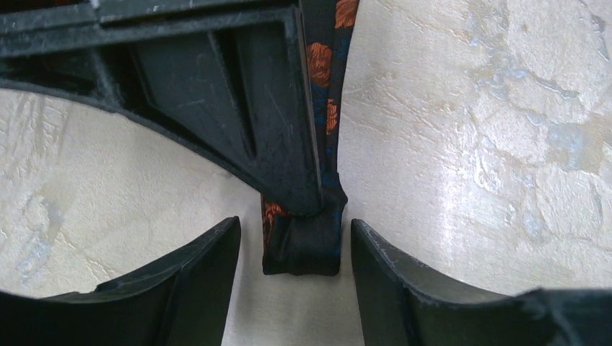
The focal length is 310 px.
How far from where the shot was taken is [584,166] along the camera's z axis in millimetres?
151

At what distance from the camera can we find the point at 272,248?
14.0 cm

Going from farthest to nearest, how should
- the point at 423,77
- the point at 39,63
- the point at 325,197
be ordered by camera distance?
the point at 423,77 > the point at 325,197 > the point at 39,63

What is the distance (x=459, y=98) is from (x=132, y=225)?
0.185 metres

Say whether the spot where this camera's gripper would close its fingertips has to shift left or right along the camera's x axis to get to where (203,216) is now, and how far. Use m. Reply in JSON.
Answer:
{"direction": "left", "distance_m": 0.048}

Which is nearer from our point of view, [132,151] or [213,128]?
[213,128]

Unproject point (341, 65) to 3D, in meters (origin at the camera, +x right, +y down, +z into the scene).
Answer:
(0.017, -0.059, 0.169)

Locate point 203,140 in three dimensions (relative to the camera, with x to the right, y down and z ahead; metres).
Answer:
(-0.038, -0.012, 0.110)

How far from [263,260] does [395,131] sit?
0.303 feet

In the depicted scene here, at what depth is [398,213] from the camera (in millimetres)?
154

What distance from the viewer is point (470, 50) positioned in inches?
6.53

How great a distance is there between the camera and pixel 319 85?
0.163m

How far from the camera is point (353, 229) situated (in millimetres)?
136

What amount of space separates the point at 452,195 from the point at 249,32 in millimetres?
121

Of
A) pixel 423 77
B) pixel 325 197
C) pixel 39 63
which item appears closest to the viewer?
pixel 39 63

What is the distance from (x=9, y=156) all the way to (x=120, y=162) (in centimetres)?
6.9

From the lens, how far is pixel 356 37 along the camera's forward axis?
0.173 meters

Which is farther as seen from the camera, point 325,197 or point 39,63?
point 325,197

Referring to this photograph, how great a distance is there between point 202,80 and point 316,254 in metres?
0.085

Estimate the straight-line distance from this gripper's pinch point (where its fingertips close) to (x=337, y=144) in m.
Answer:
0.048

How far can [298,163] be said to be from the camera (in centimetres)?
11.2

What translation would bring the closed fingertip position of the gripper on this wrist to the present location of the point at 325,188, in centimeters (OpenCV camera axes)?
(1.5, -1.8, 0.1)

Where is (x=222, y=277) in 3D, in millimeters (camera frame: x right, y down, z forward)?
(-33, 39, 116)

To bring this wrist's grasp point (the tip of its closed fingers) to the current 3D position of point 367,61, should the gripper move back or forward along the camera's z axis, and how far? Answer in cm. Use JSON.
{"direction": "forward", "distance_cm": 2.1}

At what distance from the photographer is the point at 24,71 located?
9.2 centimetres

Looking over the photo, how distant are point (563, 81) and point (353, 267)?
0.471ft

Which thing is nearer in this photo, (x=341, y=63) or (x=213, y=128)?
(x=213, y=128)
